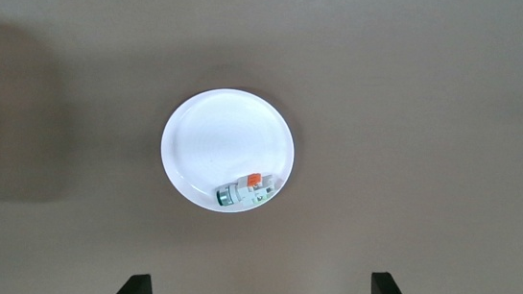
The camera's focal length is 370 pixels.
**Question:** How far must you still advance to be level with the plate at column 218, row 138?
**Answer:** 36.8 centimeters from the fingertips.

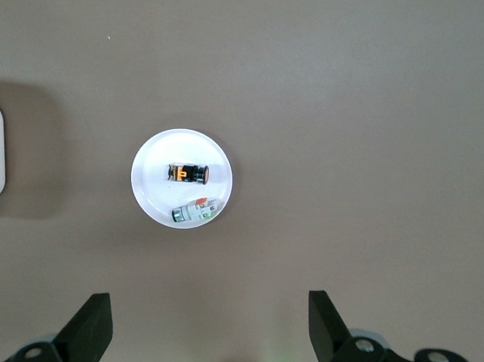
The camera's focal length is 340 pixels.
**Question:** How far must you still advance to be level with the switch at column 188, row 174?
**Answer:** 42.8 centimeters from the fingertips.

